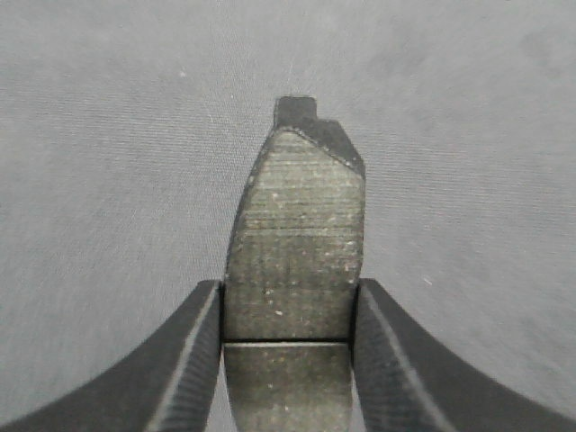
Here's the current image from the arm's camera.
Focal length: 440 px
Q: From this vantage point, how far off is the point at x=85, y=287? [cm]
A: roughly 28 cm
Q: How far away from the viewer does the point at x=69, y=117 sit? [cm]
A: roughly 32 cm
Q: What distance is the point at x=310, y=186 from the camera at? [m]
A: roughly 0.11 m
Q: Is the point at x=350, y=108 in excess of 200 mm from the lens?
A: yes
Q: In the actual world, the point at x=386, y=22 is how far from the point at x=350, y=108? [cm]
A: roughly 9 cm
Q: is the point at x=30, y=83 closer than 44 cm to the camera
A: yes
